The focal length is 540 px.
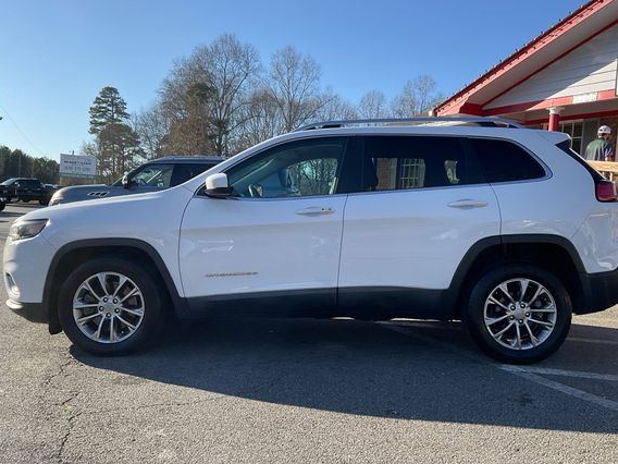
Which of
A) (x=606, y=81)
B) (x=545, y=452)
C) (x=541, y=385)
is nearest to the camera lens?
(x=545, y=452)

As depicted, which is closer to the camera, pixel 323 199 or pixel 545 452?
pixel 545 452

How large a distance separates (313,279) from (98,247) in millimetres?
1782

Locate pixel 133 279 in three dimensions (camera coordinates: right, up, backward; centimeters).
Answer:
(-141, -38, -437)

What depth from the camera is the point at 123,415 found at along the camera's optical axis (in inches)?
135

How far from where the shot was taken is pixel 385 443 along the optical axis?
3069mm

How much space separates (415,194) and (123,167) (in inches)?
2644

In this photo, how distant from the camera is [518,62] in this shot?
11900 millimetres

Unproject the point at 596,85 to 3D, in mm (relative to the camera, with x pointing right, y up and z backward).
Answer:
(6031, 3068, -11172)

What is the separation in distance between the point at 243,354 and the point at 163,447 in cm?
160

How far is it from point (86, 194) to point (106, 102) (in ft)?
219

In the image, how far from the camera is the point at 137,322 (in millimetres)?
4429

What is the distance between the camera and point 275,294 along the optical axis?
169 inches

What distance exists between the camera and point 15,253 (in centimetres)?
441

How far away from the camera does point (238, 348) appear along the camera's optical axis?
480 cm

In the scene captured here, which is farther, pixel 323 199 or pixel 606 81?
pixel 606 81

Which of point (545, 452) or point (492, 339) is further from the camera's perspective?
point (492, 339)

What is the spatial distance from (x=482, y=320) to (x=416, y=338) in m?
1.00

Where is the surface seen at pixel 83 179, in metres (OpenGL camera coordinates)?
(-24.46, 5.73, -59.11)

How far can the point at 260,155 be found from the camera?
14.8ft

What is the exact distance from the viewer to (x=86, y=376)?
13.4ft

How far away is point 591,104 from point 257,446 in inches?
464

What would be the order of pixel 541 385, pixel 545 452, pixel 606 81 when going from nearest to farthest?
1. pixel 545 452
2. pixel 541 385
3. pixel 606 81
